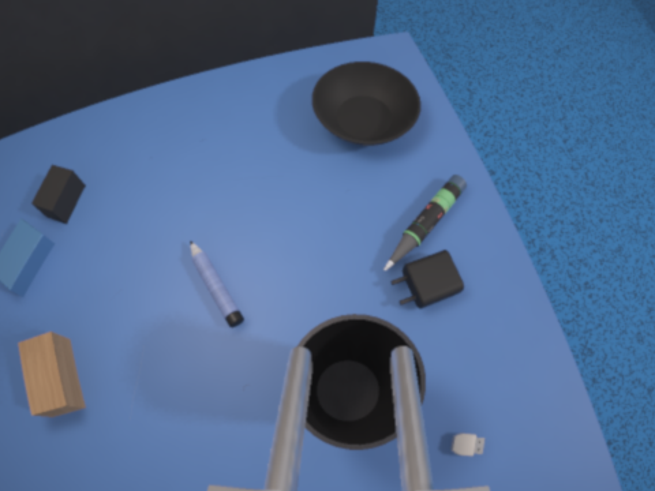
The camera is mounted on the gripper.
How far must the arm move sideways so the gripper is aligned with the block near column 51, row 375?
Left by 10.0 inches.
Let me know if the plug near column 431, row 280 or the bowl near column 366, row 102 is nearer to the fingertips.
The plug.
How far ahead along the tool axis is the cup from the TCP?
6.0 inches.
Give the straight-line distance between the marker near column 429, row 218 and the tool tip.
10.4 inches.
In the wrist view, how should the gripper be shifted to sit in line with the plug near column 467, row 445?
Right by 3.6 inches; down by 7.6 inches.
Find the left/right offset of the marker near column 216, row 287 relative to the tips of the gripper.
Left by 4.6 inches.
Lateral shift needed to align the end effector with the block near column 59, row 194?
Left by 11.5 inches.
